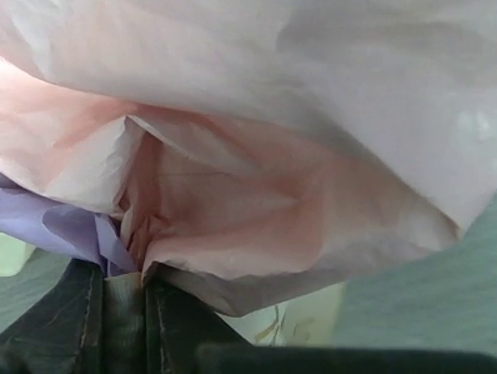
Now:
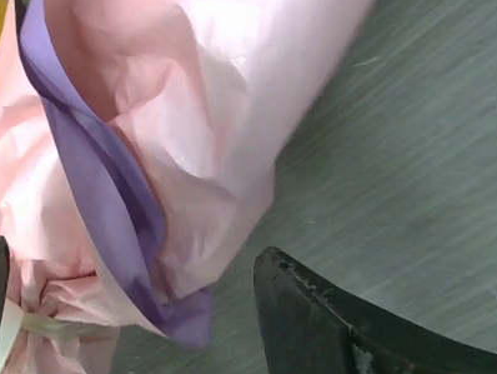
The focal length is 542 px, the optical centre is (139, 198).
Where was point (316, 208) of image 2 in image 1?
hidden
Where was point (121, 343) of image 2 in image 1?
hidden
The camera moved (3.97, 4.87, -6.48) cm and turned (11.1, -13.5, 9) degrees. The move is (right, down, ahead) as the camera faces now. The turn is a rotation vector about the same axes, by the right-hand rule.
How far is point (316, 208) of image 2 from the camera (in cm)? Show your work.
Match in image 1: hidden, so can't triangulate
Estimated depth ≈ 26.7 cm
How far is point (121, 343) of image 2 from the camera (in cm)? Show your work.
Match in image 1: hidden, so can't triangulate
Estimated depth ≈ 34.2 cm
